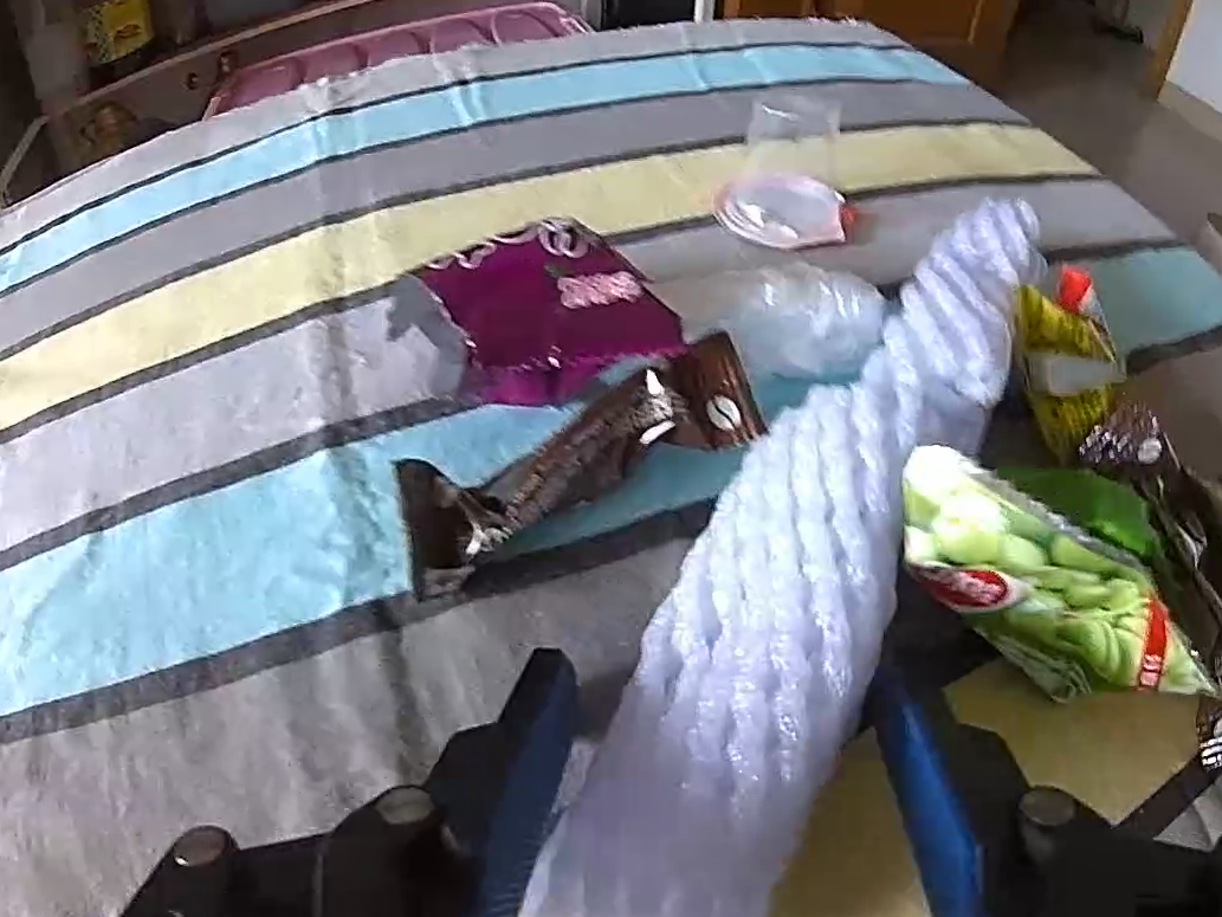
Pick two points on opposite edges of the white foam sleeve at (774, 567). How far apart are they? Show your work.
True size ≈ 3.3 cm
Edge pixels: (702, 534), (890, 620)
Apparent size = sqrt((890 - 702)^2 + (620 - 534)^2) = 207 px
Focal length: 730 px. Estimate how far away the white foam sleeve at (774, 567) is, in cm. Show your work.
Depth = focal length * true size / apparent size = 730 * 3.3 / 207 = 11.6 cm
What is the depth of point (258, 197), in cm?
22.2
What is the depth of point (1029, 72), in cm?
189.6
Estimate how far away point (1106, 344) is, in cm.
16.7
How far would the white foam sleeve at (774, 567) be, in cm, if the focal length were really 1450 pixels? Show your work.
Depth = focal length * true size / apparent size = 1450 * 3.3 / 207 = 23.1 cm
